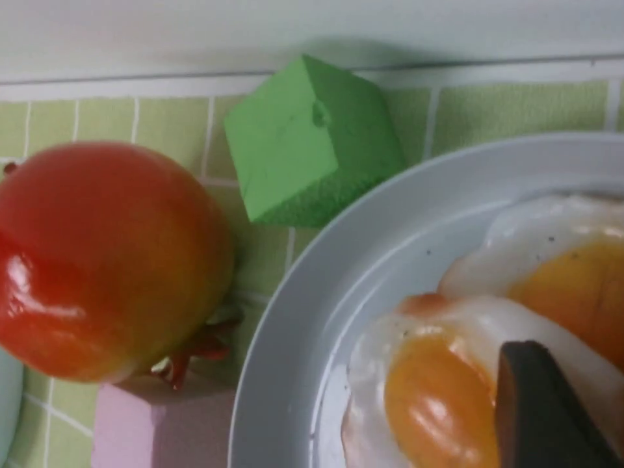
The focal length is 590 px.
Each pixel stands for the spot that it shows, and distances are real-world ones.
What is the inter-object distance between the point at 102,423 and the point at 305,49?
5.67 inches

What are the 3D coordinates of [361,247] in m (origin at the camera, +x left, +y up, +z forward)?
(-0.015, -0.004, 0.173)

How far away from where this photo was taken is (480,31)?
14.2 centimetres

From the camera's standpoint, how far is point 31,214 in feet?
0.55

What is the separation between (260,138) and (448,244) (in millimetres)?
61

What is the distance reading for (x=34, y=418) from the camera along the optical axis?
0.32 metres

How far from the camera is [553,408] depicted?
0.286 ft

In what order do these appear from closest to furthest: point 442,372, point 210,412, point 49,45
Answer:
point 442,372, point 210,412, point 49,45

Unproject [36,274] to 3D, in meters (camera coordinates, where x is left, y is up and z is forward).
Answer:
(0.074, -0.011, 0.166)

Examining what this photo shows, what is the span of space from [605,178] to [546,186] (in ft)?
0.05

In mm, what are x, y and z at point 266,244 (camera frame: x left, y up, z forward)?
(16, -4, 214)

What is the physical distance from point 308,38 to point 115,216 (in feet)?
0.24

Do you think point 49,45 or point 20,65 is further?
point 20,65

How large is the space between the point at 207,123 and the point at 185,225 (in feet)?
0.24

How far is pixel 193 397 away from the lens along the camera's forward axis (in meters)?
0.20

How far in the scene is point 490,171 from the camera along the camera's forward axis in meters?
0.14

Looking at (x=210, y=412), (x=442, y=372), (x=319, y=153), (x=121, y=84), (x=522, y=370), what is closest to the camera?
(x=522, y=370)

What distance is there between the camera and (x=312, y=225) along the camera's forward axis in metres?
0.18

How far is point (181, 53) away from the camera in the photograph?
0.21m

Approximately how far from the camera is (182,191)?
0.608 feet

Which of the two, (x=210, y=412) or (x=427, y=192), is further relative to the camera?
(x=210, y=412)

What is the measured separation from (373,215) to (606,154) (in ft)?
0.20
